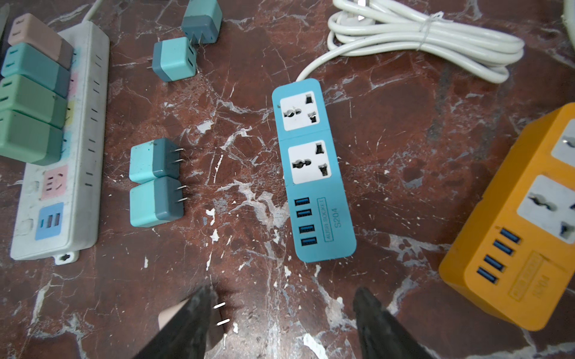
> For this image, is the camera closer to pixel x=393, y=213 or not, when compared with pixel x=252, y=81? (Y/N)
Y
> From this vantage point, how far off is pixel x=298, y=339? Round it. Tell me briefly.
18 centimetres from the camera.
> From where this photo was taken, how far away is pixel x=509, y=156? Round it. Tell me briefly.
Roughly 18 centimetres from the viewpoint.
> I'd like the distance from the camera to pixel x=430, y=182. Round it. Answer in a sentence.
It's about 19 centimetres away.
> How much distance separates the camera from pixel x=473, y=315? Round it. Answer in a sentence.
Pixel x=473, y=315 sits about 16 centimetres away.
